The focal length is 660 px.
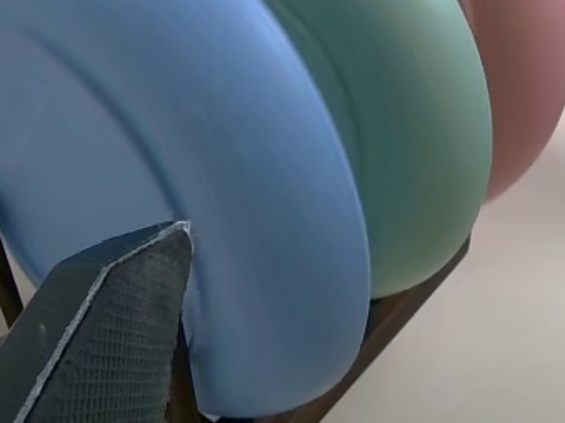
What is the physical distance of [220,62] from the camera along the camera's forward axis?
0.137 m

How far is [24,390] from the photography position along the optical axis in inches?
2.44

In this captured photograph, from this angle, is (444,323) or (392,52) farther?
(444,323)

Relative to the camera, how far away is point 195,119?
0.457 ft

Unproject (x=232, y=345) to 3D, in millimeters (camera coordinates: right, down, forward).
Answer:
(-12, 34, 171)

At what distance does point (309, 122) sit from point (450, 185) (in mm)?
61

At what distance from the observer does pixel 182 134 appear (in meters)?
0.141

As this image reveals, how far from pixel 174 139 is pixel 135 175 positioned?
0.021m

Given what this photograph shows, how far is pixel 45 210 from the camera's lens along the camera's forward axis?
215 millimetres

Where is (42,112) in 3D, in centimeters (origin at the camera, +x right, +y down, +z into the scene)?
(-6.1, -2.6, 17.8)

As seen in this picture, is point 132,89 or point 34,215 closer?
point 132,89

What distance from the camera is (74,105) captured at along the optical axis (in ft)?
0.532

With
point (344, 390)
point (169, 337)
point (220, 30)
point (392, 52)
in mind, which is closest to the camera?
point (169, 337)

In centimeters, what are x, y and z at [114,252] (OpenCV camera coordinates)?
(-2.0, 0.5, 8.5)

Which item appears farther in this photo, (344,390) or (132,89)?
(344,390)

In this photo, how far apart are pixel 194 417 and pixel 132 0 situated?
0.130 meters

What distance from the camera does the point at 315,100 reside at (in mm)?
145

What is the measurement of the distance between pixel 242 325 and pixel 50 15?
0.083m

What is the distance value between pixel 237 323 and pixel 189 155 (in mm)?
45

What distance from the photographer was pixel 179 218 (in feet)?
0.506

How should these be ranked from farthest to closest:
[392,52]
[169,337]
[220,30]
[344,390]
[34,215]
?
[344,390]
[34,215]
[392,52]
[220,30]
[169,337]

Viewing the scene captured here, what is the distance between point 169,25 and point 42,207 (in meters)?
0.099

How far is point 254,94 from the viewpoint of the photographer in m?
0.138
